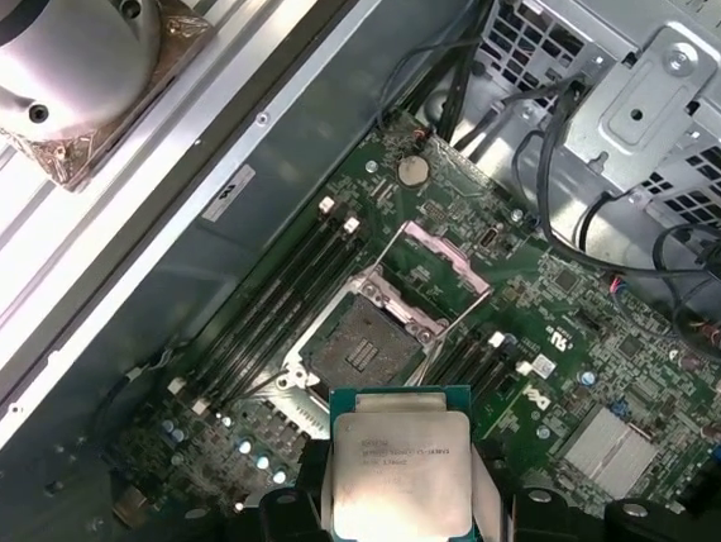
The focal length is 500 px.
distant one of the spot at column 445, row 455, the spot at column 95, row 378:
spot at column 95, row 378
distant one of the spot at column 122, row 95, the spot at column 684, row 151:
spot at column 122, row 95
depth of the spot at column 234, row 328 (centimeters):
33.0
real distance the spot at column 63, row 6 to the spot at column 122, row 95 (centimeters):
7.2
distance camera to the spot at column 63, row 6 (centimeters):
28.0
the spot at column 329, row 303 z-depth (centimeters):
32.8
